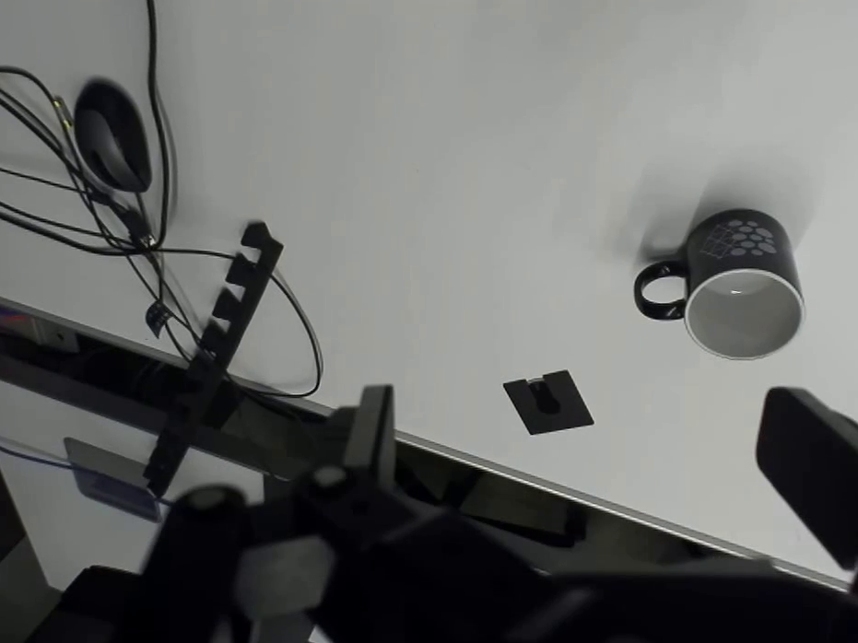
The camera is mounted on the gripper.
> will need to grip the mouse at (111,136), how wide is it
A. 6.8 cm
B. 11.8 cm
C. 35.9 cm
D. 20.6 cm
A
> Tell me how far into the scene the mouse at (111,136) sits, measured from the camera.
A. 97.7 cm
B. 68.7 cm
B
